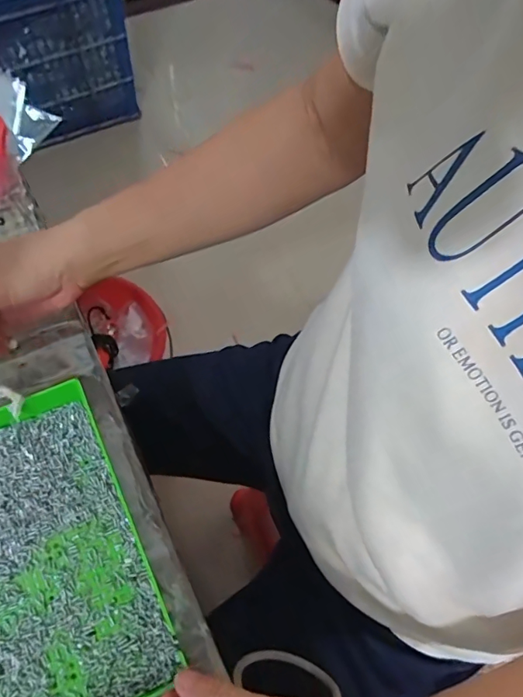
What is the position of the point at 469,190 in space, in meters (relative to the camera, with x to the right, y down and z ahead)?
(0.080, -0.058, 0.203)

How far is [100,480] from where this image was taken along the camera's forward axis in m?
0.35

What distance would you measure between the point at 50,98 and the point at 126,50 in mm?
303

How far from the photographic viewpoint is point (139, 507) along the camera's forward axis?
36.0 centimetres

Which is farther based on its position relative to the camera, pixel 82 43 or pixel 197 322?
pixel 82 43

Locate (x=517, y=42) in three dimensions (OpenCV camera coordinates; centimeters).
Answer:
(8.5, -10.1, 18.7)

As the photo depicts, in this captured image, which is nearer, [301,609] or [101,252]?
[101,252]

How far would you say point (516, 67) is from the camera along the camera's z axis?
188 millimetres

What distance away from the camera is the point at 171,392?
0.56 meters

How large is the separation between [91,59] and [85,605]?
180.9 cm

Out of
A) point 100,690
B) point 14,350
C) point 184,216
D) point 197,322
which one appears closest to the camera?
point 100,690

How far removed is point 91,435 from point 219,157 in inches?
9.64

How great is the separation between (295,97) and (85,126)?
66.80 inches

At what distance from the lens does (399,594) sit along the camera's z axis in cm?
33.8

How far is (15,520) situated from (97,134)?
1857mm

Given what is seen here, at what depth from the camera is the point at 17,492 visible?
13.15 inches

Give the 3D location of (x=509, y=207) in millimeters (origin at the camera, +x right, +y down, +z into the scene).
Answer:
(93, -51, 200)

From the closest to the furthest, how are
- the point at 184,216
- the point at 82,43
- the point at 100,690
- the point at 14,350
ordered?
the point at 100,690, the point at 184,216, the point at 14,350, the point at 82,43

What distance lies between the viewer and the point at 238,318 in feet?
4.40

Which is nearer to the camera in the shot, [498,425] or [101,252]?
[498,425]

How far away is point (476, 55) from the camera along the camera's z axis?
0.20 meters

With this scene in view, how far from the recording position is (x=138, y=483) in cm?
37.3

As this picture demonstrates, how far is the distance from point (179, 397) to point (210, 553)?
55.2cm
